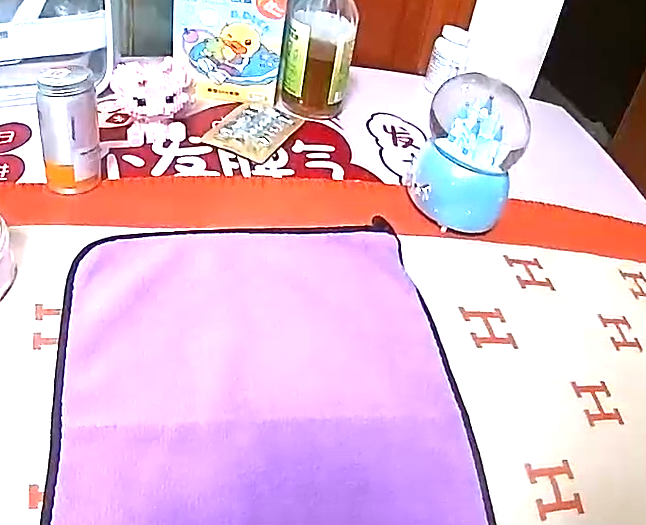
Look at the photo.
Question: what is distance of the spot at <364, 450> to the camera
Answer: 37.6 cm

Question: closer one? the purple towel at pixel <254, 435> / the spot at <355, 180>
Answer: the purple towel at pixel <254, 435>

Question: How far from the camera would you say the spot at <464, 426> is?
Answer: 41.3 cm

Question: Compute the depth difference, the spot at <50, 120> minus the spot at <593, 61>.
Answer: -244.1 cm

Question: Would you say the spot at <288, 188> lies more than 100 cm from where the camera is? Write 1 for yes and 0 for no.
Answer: 0

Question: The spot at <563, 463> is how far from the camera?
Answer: 41.6 cm

